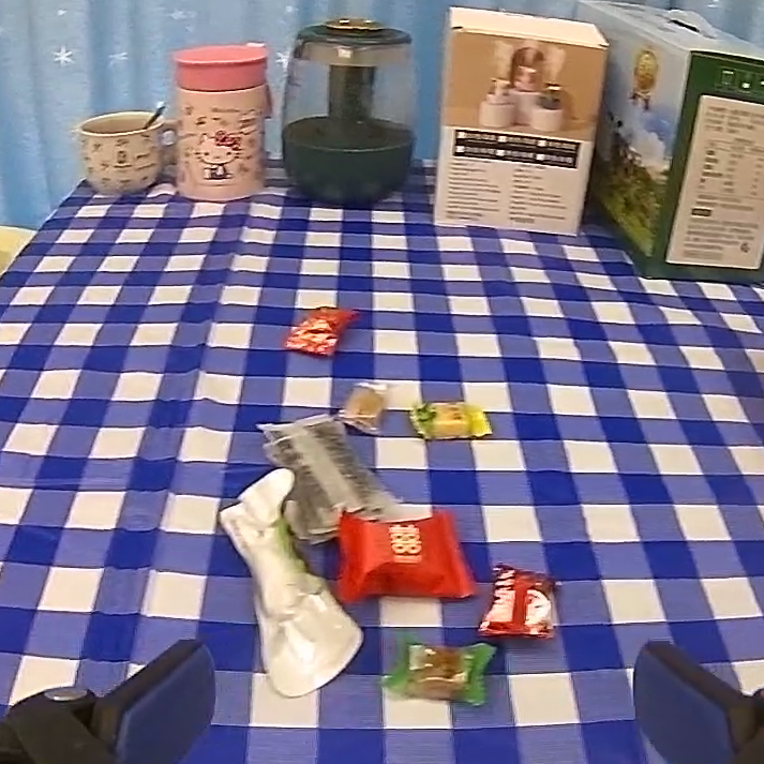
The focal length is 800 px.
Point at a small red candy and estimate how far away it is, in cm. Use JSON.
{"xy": [521, 610], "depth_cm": 35.8}
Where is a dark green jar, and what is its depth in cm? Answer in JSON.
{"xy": [348, 140], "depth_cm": 68.5}
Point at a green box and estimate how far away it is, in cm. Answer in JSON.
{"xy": [705, 116], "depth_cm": 55.4}
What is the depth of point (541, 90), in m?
0.61
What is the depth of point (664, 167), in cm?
58.7
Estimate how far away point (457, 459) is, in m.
0.45
